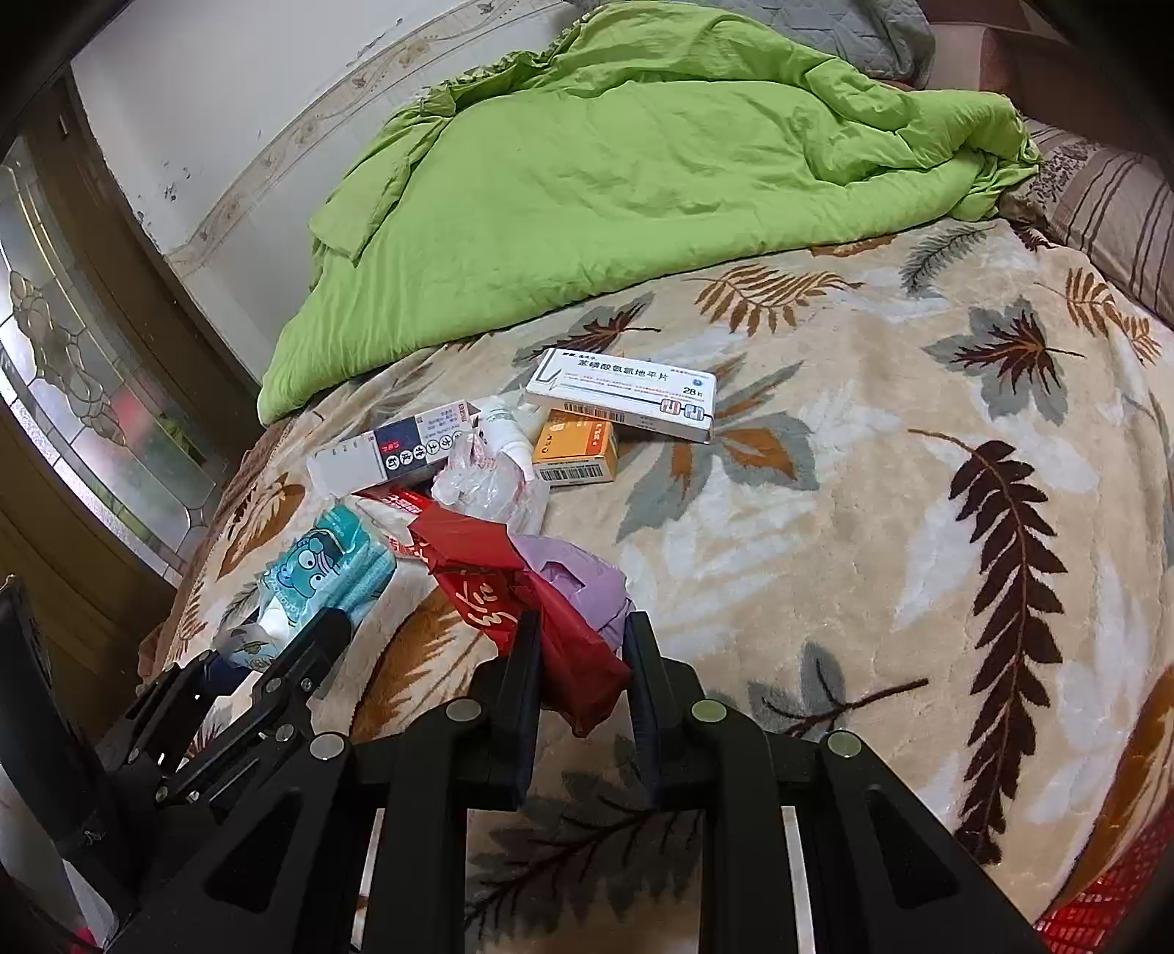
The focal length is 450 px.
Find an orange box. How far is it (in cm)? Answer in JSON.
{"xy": [577, 452], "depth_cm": 25.8}
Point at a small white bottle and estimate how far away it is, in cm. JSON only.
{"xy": [507, 434], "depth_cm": 29.4}
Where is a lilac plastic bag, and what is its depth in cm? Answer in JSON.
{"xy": [579, 579], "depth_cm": 12.1}
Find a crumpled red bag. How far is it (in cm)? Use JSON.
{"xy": [543, 595], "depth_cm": 11.1}
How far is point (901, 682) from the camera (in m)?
0.12
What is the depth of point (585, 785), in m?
0.15
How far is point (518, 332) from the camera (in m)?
0.48
